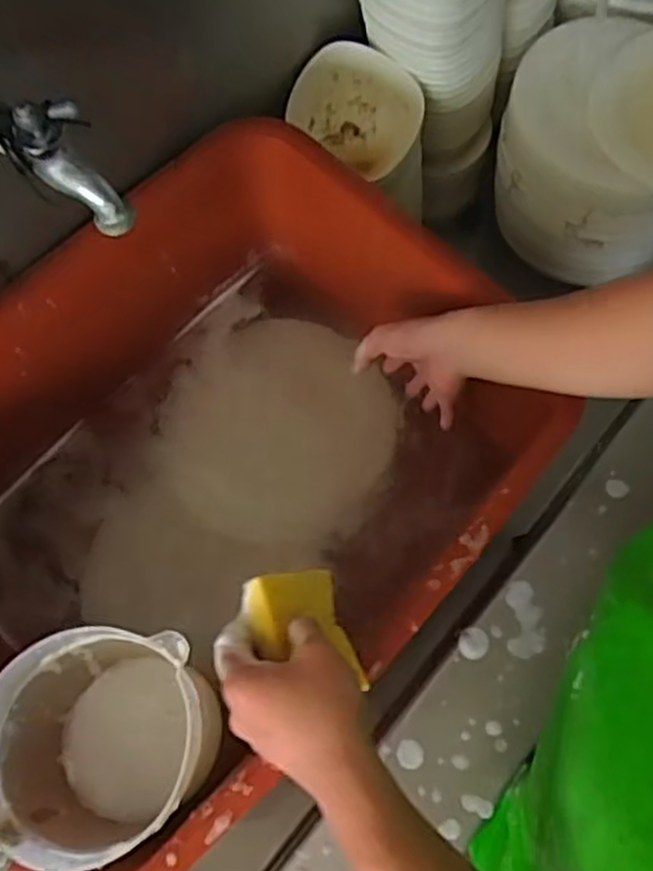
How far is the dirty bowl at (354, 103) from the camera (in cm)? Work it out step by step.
Opposite edges: (304, 65), (413, 146)
Actual span ≈ 14.5 cm
Span in pixels = √((413 − 304)² + (146 − 65)²) = 136 px
Focal length ≈ 740 px
Depth = focal length × actual span ÷ span in pixels = 740 × 14.5 ÷ 136 = 78.9 cm
